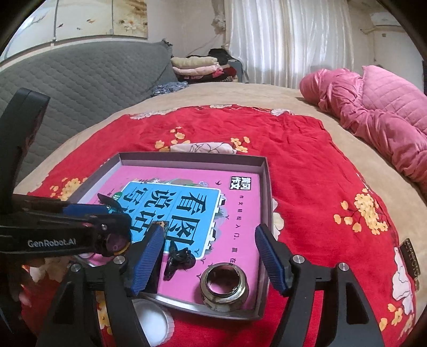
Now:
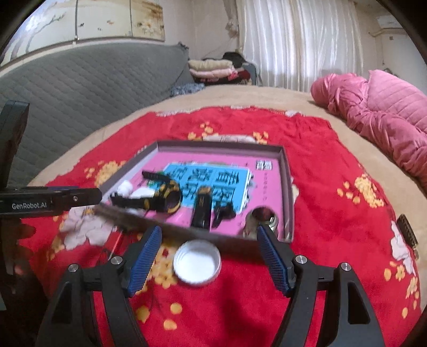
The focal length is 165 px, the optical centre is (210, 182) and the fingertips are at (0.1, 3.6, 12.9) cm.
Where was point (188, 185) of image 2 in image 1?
[143, 214]
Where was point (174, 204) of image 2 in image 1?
[122, 244]
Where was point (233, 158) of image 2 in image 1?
[203, 173]
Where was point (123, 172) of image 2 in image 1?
[81, 193]
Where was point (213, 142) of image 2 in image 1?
[181, 153]
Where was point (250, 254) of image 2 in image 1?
[210, 317]
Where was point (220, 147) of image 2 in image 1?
[188, 160]
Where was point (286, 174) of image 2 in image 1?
[267, 197]
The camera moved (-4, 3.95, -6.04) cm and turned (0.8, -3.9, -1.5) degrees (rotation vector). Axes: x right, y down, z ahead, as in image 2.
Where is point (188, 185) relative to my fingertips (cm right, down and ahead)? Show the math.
Match in image 1: (143, 214)
Lens distortion: too large to triangulate
Depth: about 27.6 cm
Right of the camera: about -3.8 cm
Down from the camera: about 0.4 cm
From the fingertips = (right, down, depth) - fingertips = (-3.8, 0.4, 27.6) - (0.1, 3.6, 12.9) = (-3.9, -3.2, 14.7) cm
Would closing now pinch that exact spot? no
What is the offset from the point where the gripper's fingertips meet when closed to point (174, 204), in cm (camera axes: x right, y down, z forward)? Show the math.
Match in image 1: (122, 244)
Lens distortion: too large to triangulate
Depth: about 22.0 cm
Right of the camera = (x - centre x) * depth / focal length = (174 - 210) * 22.0 / 165 = -4.8 cm
Down from the camera = (y - centre y) * depth / focal length = (204 - 182) * 22.0 / 165 = 2.9 cm
From the fingertips = (right, down, depth) - fingertips = (-4.8, 2.9, 22.0) - (0.1, 3.6, 12.9) = (-4.9, -0.7, 9.1) cm
Would closing now pinch that exact spot? no
